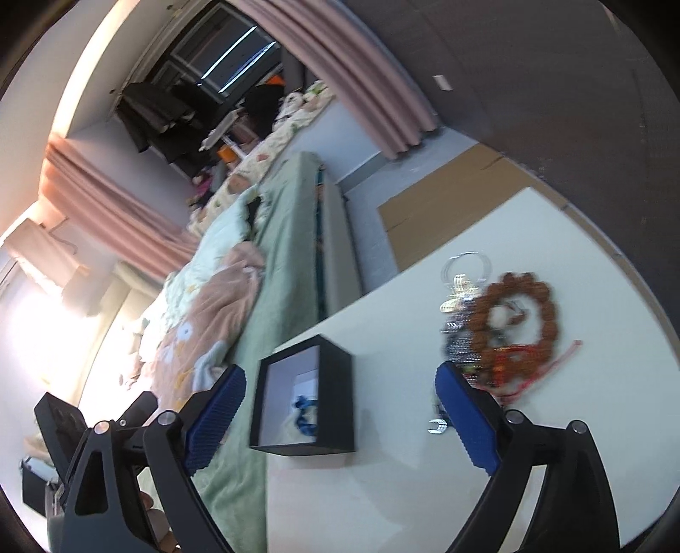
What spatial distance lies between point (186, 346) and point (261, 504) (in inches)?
16.21

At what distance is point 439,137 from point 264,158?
114.0 centimetres

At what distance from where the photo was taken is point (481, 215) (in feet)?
2.768

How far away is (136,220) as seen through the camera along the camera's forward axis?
61.21 inches

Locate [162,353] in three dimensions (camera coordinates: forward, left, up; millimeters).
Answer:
(845, 707, -248)

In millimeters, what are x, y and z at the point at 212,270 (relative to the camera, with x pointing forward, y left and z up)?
(862, 459, 74)

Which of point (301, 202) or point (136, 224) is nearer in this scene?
point (301, 202)

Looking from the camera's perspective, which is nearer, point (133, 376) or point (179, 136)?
point (133, 376)

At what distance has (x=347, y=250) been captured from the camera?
41.00 inches

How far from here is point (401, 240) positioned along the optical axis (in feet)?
3.556

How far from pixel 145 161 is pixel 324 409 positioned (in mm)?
2801

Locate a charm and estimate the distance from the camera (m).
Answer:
(464, 289), 0.241 m

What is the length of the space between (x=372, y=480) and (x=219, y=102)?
2.942m

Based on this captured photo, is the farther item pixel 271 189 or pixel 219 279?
pixel 271 189

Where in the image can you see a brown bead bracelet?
(548, 310)

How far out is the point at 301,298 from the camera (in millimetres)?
589

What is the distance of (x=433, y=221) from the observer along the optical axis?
3.315 ft

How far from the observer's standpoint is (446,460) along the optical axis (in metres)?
0.166

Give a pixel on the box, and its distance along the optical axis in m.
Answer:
(340, 408), 0.237 m

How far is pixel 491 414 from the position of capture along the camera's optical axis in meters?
0.069
